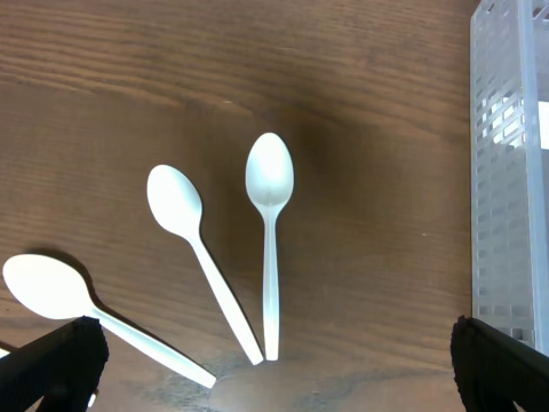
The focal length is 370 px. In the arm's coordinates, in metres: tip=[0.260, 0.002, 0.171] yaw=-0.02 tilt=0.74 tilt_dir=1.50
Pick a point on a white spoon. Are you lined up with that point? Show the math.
White spoon: at (46, 284)
Spot straight below the gripper: (261, 322)
Error right in the picture ≈ -0.156 m
Error up in the picture ≈ 0.025 m
Picture right, in the arm's axes = (cos(yaw), sin(yaw)) = (cos(-0.02), sin(-0.02)) = (1.000, -0.020)
Picture up, in the arm's axes = (-sin(yaw), cos(yaw)) = (0.020, 1.000)
Move = error right × picture right + error up × picture up = -0.156 × (1.000, -0.020) + 0.025 × (0.020, 1.000) = (-0.155, 0.028) m
Goal = tip + move = (0.260, 0.002) + (-0.155, 0.028) = (0.105, 0.030) m
Distance to move = √((-0.155)² + 0.028²) = 0.158 m
Lined up (within 0.02 m)? 0.158 ≥ 0.02, so no
